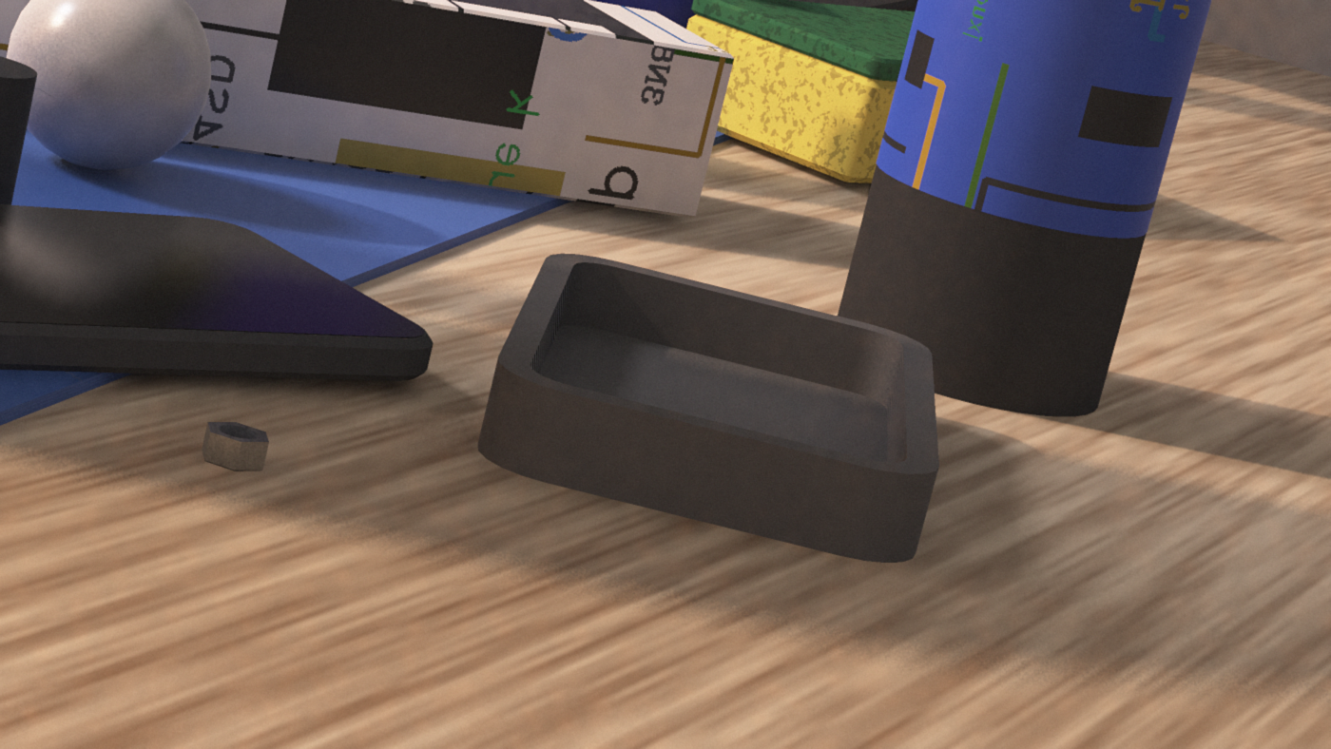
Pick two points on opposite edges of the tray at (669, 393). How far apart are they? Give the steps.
Real size ≈ 7.9 cm
Endpoints: (500, 351), (938, 460)
Size in the image = sqrt((938 - 500)^2 + (460 - 351)^2) = 451 px
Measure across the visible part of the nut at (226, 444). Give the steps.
Real size ≈ 1.0 cm
Endpoints: (203, 439), (265, 453)
Size in the image = sqrt((265 - 203)^2 + (453 - 439)^2) = 64 px
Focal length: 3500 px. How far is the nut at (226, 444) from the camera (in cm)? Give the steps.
Depth = focal length * real size / size in the image = 3500 * 1.0 / 64 = 54.7 cm
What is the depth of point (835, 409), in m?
0.688
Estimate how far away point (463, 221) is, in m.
0.777
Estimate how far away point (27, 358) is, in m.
0.578
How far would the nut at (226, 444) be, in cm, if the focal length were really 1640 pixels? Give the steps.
Depth = focal length * real size / size in the image = 1640 * 1.0 / 64 = 25.6 cm
